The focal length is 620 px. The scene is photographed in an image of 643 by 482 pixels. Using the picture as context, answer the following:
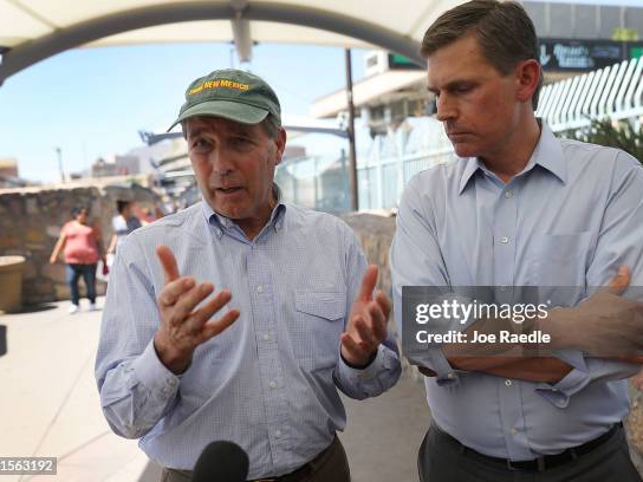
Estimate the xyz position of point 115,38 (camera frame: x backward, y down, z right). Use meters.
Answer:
(-6.47, -2.09, -2.12)

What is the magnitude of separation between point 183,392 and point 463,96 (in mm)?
1003

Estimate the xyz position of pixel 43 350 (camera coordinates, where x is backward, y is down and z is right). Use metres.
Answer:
(-7.15, 1.24, -3.16)

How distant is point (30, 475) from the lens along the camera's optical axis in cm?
374

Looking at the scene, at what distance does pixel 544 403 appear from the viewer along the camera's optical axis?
56.8 inches

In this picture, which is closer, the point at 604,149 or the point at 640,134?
the point at 604,149

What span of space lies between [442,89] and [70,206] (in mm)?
11079

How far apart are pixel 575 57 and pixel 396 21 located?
23711 mm

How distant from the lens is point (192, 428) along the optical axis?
1551mm

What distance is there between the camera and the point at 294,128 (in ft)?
41.6

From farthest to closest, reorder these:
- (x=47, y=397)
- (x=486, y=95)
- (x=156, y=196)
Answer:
(x=156, y=196), (x=47, y=397), (x=486, y=95)

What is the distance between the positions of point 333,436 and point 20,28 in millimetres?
4912

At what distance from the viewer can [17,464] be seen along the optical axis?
3.66 m

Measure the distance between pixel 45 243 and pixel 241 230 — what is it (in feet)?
34.7

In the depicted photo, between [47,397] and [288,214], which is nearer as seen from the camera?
[288,214]

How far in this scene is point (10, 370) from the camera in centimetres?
627

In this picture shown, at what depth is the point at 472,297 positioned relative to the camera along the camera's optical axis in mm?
1459

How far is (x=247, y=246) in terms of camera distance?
1.69 meters

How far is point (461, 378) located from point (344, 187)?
504 inches

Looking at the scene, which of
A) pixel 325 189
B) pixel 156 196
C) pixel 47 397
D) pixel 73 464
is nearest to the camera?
pixel 73 464

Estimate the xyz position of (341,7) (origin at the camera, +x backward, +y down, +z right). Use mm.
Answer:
(-5708, -2140, 179)

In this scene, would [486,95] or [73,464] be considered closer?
[486,95]

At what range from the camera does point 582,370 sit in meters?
1.34
